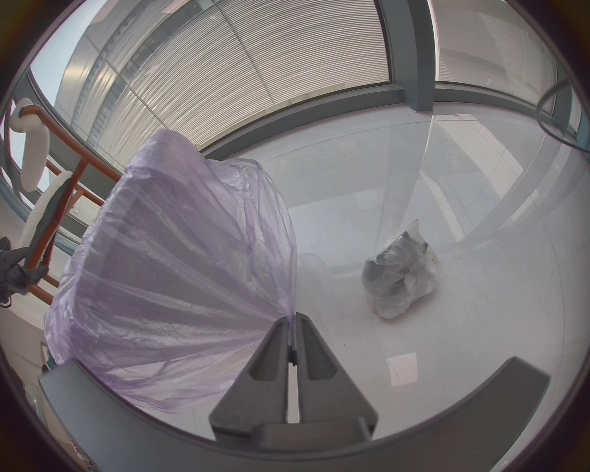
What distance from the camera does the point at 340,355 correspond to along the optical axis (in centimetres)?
17.6

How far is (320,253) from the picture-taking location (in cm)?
25.1

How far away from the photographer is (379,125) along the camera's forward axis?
33.6 cm

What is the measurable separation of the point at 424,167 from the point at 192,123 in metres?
0.774

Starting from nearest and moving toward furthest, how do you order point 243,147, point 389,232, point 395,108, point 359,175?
1. point 389,232
2. point 359,175
3. point 395,108
4. point 243,147

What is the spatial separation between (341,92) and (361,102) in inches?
3.56

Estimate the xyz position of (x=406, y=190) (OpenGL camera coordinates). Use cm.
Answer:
(19.8, 8.0, -23.9)

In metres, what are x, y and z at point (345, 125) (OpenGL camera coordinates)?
(0.147, 0.310, -0.382)

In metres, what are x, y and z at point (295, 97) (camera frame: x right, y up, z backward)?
(0.008, 0.476, -0.439)

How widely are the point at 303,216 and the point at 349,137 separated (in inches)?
9.93

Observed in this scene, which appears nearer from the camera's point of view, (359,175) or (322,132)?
(359,175)

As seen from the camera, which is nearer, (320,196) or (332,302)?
(332,302)

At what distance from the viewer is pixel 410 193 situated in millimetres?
234

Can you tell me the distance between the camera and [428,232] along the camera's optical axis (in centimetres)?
19.8

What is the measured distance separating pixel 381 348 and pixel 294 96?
687mm

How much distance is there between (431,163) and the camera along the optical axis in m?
0.239

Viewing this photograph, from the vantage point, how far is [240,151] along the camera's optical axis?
53.0 cm

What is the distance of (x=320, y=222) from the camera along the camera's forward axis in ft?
0.901

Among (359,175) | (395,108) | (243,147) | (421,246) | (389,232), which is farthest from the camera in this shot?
(243,147)

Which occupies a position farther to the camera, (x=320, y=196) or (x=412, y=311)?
(x=320, y=196)

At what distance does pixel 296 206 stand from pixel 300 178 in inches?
3.08

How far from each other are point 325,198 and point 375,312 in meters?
0.209

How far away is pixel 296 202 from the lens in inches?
12.45
